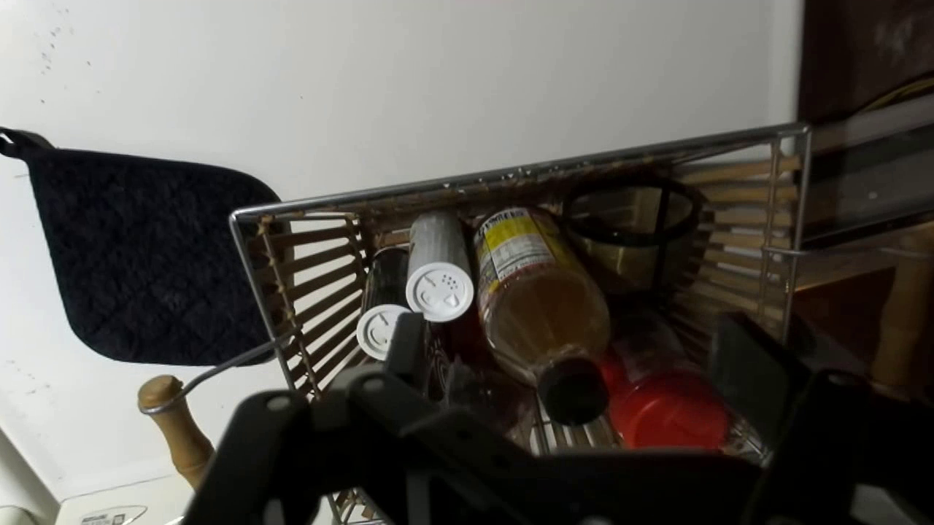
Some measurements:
Q: Can the hand, opened 11 centimeters, get around the bottle near 540,297?
A: yes
Q: Could you estimate how far the bottle near 540,297 is from the camera (centimetres)? A rough figure will do.
A: 28
